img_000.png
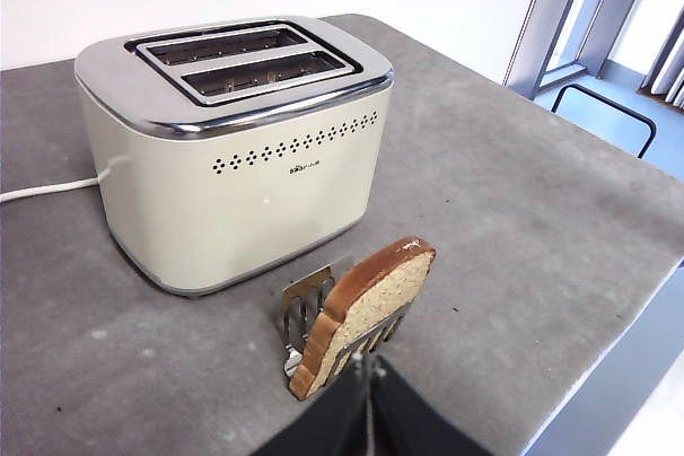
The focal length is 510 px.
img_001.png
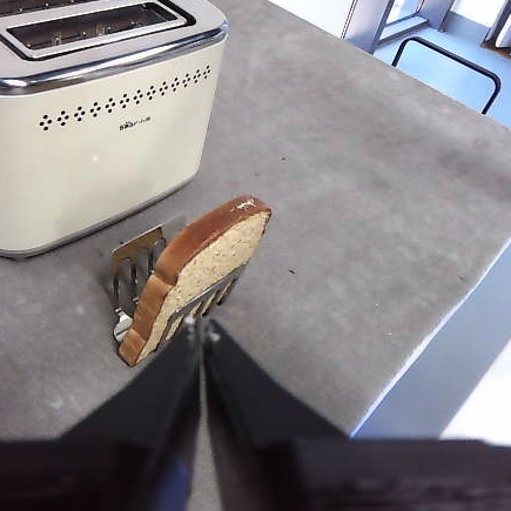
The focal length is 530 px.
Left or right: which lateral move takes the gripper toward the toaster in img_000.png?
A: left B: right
A: left
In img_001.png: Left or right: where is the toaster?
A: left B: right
A: left
